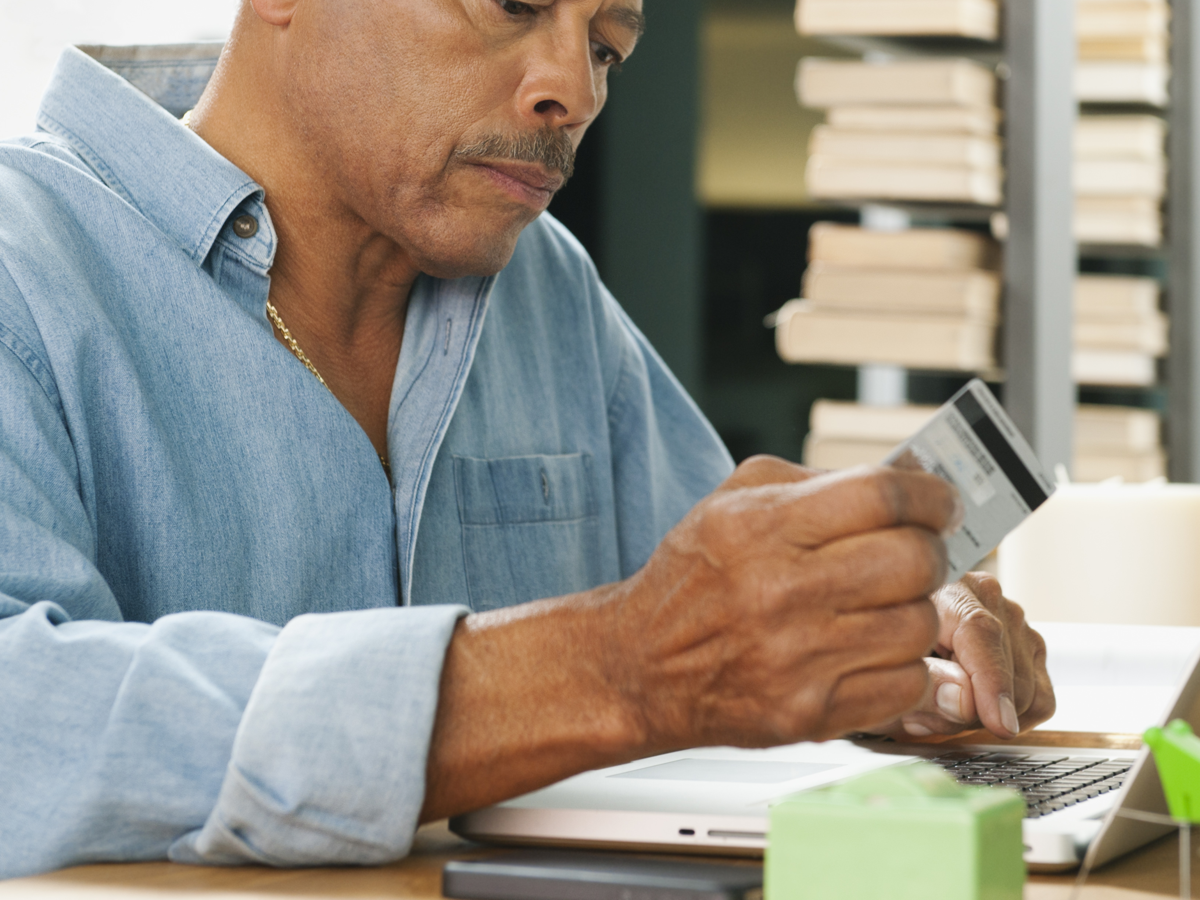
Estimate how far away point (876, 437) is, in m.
3.962
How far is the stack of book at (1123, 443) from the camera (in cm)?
434.3
